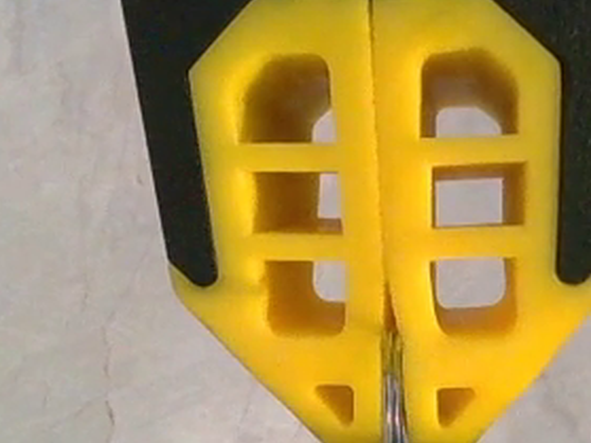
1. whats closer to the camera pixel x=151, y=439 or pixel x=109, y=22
Pixel x=151, y=439, it seems.
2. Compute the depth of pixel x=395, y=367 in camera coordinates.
Maybe 10 cm.
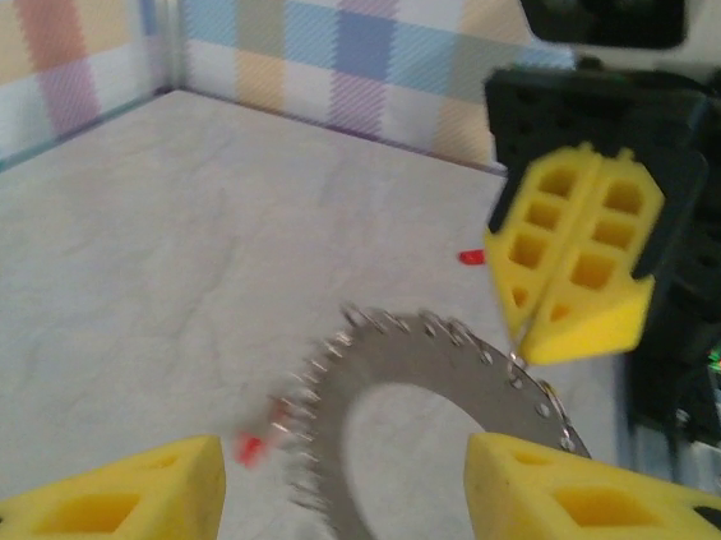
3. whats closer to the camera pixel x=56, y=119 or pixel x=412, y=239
Pixel x=412, y=239, it seems.
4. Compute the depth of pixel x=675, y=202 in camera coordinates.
Maybe 14 cm.
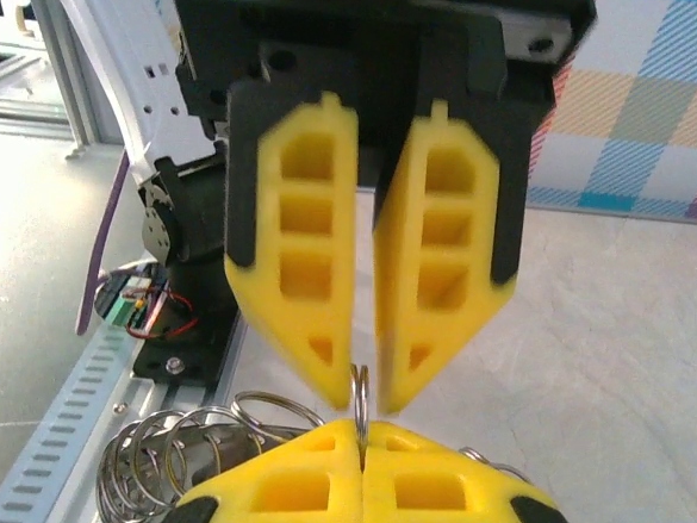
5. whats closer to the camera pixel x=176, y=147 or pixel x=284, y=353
Pixel x=284, y=353, it seems.
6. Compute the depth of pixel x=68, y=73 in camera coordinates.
Maybe 61 cm.
